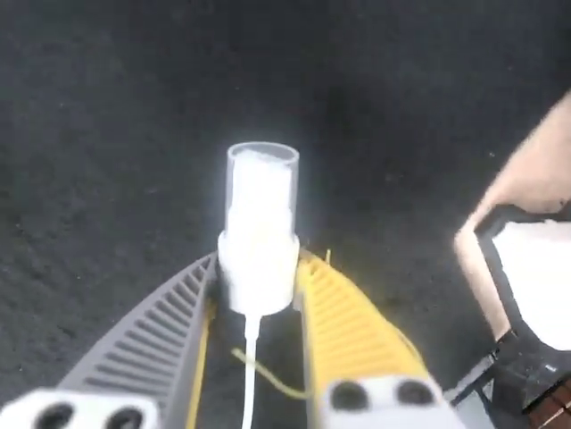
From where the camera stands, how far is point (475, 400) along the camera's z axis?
0.20 meters

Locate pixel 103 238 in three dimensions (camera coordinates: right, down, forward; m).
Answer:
(-0.072, 0.013, 0.170)

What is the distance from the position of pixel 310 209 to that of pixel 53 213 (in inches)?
4.13

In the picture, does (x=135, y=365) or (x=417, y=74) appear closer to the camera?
(x=135, y=365)

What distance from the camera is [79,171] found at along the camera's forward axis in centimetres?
15.9

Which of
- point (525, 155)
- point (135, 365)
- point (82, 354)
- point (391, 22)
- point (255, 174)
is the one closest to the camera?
point (135, 365)

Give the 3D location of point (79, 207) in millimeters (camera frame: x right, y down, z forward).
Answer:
(-79, 0, 165)

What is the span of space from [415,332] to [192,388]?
0.12m

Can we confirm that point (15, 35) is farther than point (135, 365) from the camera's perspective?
Yes

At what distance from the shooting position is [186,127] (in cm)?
15.0

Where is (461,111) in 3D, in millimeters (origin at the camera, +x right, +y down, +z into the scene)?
(67, -35, 146)

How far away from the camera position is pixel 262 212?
0.370ft

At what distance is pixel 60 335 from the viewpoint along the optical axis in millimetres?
192

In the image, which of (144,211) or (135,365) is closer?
(135,365)

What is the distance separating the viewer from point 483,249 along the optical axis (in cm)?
18.0

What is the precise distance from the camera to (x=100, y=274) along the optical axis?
0.582 feet

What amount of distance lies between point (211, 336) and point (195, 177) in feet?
0.26

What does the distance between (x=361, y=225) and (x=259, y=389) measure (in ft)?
0.33

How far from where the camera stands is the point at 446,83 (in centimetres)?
14.2

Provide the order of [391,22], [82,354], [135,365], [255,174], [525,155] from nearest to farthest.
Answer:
[135,365] < [255,174] < [391,22] < [525,155] < [82,354]

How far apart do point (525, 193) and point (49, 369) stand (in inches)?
9.28

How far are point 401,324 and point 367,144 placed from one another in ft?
0.28

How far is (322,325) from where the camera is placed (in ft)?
0.33
